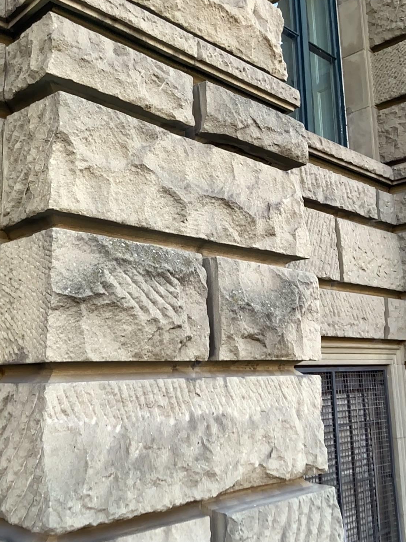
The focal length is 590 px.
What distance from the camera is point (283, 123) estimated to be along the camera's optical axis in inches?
119

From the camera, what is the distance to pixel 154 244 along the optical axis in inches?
91.4

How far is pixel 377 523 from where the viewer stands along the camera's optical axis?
163 inches

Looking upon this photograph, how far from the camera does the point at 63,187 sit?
2015 millimetres

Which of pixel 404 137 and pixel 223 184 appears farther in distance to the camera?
pixel 404 137

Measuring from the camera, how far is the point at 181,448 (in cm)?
217

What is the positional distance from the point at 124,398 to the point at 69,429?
25 centimetres

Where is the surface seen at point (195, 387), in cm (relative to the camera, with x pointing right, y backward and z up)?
(-3, -233, -46)

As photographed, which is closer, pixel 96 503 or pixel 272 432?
pixel 96 503

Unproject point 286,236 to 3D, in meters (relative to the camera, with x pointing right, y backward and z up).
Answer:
(0.40, -2.85, 0.17)

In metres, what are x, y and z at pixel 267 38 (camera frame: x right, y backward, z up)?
(0.35, -3.12, 1.26)

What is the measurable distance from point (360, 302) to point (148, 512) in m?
2.41

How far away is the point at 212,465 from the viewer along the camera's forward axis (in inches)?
88.8

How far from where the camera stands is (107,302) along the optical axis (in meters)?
2.00

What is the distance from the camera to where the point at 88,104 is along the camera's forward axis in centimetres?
212

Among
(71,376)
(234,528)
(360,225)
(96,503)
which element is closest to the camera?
(96,503)

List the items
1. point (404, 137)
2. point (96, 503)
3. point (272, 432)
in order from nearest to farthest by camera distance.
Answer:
point (96, 503) → point (272, 432) → point (404, 137)

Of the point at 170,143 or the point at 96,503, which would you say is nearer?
the point at 96,503

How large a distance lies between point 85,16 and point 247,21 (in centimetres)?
110

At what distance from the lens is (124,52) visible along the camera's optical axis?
7.64ft

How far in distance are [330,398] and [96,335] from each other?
1.77 m

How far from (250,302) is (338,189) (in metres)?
1.74

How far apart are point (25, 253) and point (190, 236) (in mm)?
713
